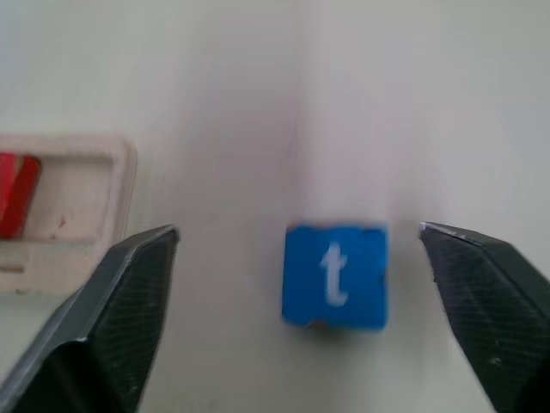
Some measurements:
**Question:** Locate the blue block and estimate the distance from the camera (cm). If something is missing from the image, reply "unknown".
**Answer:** [333, 275], 9.8 cm

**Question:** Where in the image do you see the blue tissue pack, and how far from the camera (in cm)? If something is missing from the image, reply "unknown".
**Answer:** unknown

